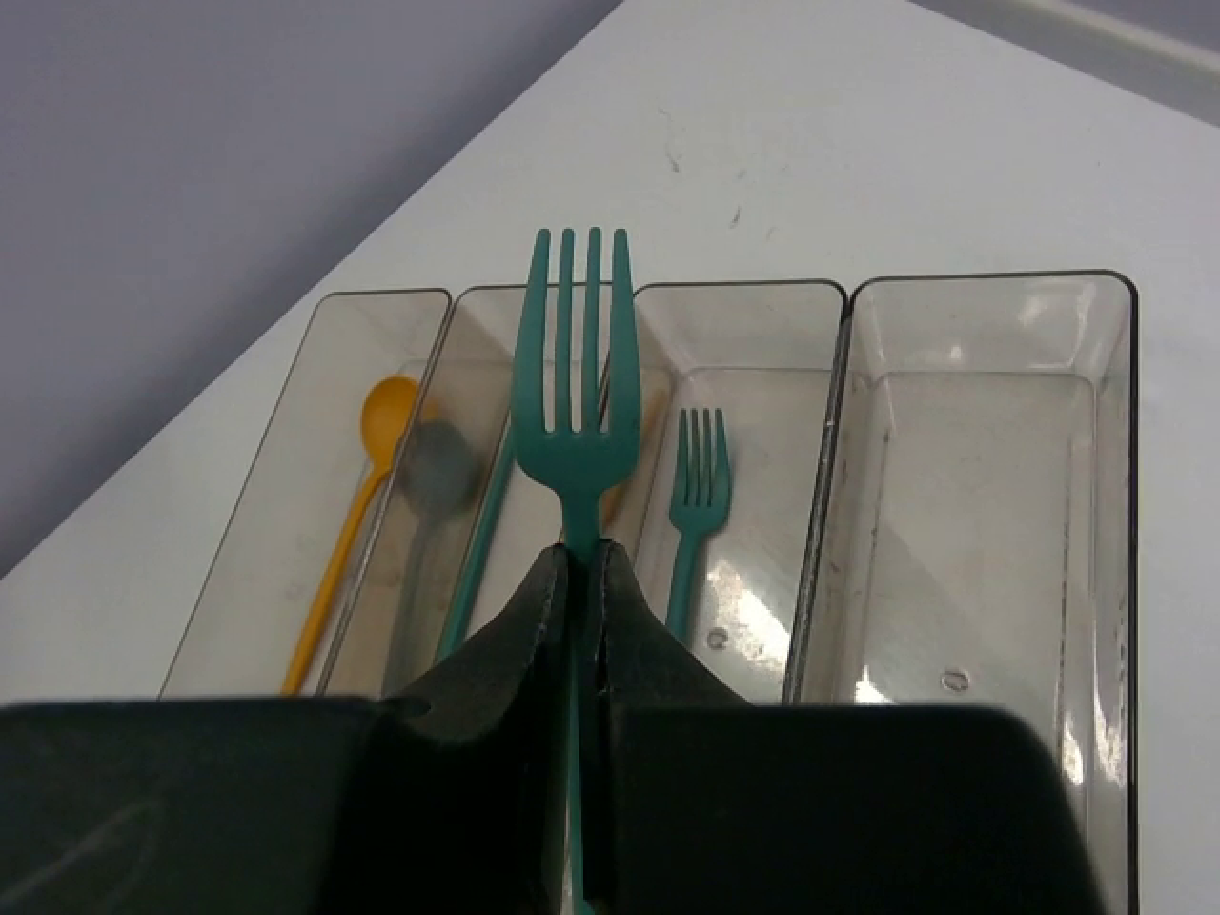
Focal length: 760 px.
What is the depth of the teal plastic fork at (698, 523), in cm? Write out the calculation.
Real size ≈ 1.9 cm
Edge pixels: (672, 521), (721, 526)
Size in the image = sqrt((721 - 672)^2 + (526 - 521)^2) = 49 px
Depth = focal length * real size / size in the image = 760 * 1.9 / 49 = 29.5 cm
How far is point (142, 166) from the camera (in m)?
0.38
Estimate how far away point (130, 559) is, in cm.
41.5
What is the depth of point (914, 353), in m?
0.27
